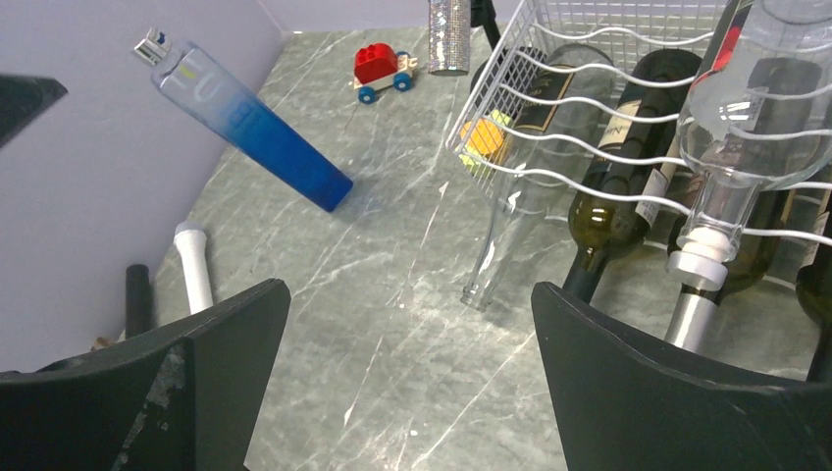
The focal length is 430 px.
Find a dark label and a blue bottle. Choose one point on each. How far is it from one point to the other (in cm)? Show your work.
Dark label: pixel (546, 88), depth ≈ 44.4 cm
Blue bottle: pixel (191, 78), depth ≈ 42.4 cm
Difference across the image ≈ 36.2 cm
Depth difference = 44.4 − 42.4 = 2.0 cm
Total distance = √(difference across the image² + depth difference²) = √(36.2² + 2.0²) = 36.3 cm
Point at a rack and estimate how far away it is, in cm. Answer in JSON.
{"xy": [628, 29], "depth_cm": 40.2}
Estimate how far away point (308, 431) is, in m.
0.51
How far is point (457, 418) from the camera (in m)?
0.44
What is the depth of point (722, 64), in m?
0.28
